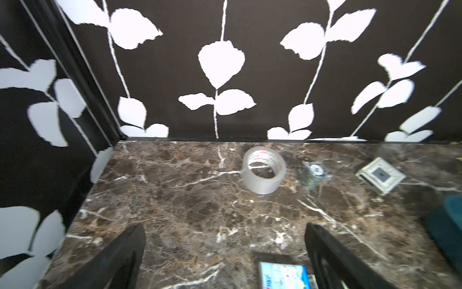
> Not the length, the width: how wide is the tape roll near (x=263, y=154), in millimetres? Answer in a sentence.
A grasp on the tape roll near (x=263, y=154) requires a jaw opening of about 92 millimetres.
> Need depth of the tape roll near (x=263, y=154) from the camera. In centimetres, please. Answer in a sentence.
From the viewpoint of this photo, the tape roll near (x=263, y=154) is 41.1 centimetres away.
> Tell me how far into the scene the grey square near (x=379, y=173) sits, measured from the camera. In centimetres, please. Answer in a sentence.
The estimated depth of the grey square near (x=379, y=173) from the camera is 40.1 centimetres.
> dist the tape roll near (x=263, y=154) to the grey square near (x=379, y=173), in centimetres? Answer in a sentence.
distance from the tape roll near (x=263, y=154) to the grey square near (x=379, y=173) is roughly 28.8 centimetres
